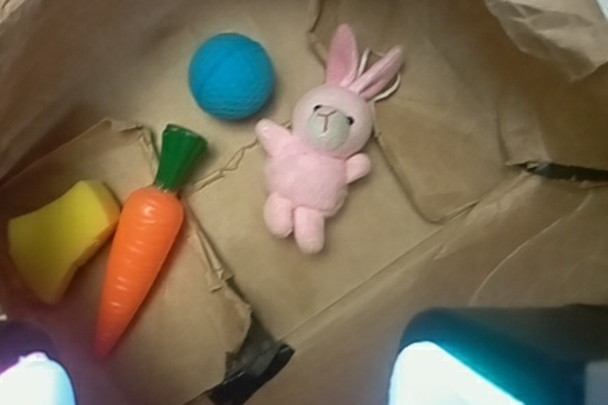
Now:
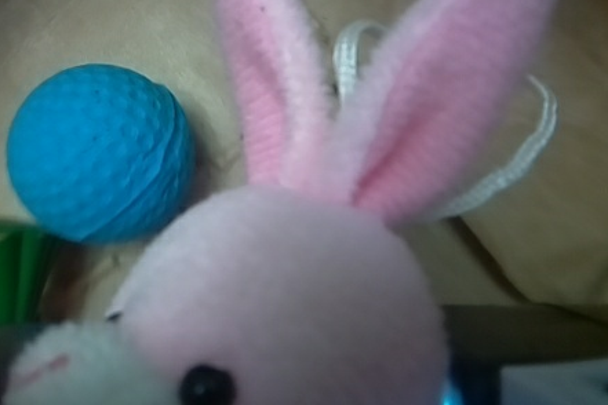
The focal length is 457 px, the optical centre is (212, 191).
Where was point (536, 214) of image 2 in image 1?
[435, 175]
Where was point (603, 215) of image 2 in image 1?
[471, 181]
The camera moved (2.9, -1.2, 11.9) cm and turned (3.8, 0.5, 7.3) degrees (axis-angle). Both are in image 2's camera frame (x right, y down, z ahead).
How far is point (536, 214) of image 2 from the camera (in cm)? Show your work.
Match in image 1: (435, 175)
Lens distortion: too large to triangulate
Depth by eye: about 11.0 cm
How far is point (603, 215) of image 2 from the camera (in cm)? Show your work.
Match in image 1: (471, 181)
Lens distortion: too large to triangulate
Depth by eye: about 10.8 cm
